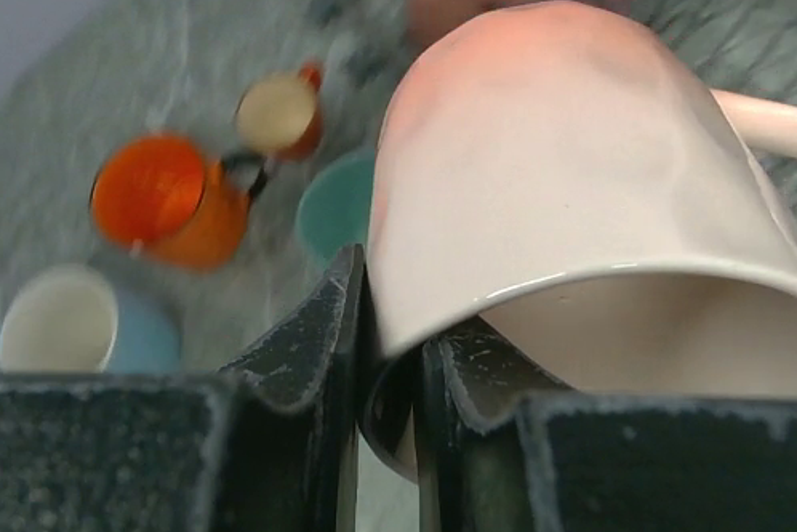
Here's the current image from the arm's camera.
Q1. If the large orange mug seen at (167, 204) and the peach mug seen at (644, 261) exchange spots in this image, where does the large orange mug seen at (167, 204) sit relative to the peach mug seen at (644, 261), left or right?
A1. right

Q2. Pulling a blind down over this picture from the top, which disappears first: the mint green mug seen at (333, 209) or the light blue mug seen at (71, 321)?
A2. the mint green mug

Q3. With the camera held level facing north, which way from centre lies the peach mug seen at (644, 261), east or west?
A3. east

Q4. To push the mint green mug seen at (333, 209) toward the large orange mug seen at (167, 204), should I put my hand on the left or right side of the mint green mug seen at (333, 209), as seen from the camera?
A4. right

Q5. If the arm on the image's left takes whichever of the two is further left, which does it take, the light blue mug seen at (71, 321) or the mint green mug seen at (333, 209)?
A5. the light blue mug

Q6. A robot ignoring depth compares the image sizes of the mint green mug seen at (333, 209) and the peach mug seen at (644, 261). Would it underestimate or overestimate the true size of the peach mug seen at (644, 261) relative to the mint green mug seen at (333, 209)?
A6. overestimate

